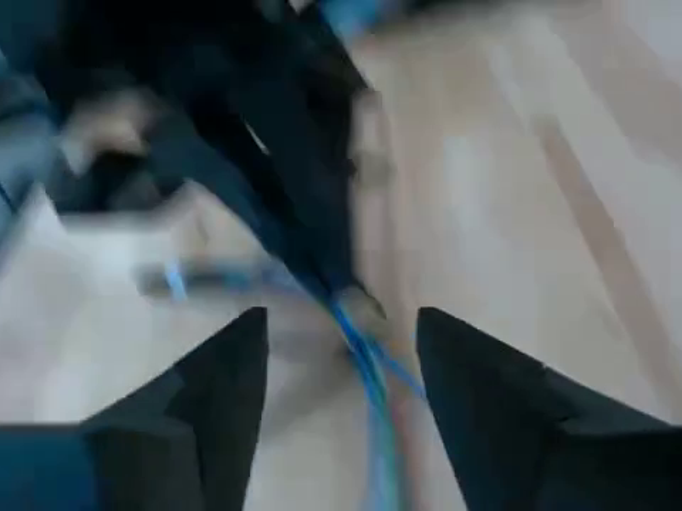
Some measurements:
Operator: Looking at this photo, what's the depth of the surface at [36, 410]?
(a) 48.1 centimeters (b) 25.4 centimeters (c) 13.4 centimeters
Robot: (b) 25.4 centimeters
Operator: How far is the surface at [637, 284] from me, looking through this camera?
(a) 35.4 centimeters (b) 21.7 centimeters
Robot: (b) 21.7 centimeters
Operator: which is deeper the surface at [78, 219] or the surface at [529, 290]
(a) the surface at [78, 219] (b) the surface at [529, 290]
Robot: (b) the surface at [529, 290]
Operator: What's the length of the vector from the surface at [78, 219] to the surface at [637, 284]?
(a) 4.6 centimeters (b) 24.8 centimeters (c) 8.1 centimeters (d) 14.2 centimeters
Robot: (b) 24.8 centimeters
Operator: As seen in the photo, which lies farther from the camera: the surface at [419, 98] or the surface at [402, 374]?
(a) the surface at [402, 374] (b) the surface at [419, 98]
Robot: (b) the surface at [419, 98]
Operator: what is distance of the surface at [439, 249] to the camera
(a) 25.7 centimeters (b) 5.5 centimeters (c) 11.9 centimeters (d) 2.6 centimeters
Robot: (a) 25.7 centimeters
